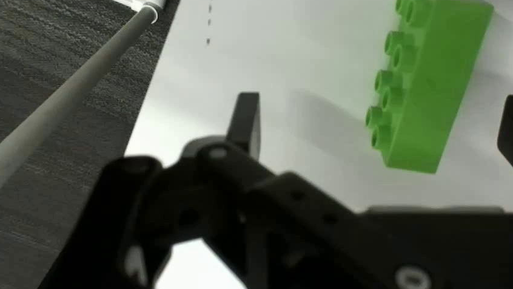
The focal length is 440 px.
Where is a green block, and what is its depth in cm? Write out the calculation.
Pixel: (435, 89)
Edge pixels: (385, 64), (465, 92)
Apparent span = sqrt((465 - 385)**2 + (92 - 64)**2) = 85 px
Physical span ~ 3.0 cm
Distance = focal length * physical span / apparent span = 440 * 3.0 / 85 = 15.5 cm
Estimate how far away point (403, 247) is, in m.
0.074
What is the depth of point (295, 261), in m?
0.088
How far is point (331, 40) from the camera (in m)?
0.181
